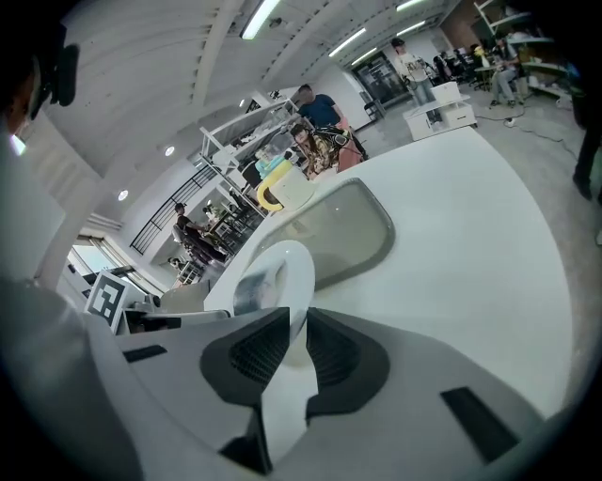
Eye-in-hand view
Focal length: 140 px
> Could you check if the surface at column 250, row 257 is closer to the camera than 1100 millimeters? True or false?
True
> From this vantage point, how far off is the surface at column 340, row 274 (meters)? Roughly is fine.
0.17 meters
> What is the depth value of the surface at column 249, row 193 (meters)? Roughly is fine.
2.23 meters
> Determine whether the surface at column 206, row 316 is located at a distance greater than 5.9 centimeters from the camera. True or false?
True
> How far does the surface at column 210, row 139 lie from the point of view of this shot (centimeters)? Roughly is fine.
143 centimeters
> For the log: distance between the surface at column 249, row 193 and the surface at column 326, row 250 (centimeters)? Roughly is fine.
232 centimeters
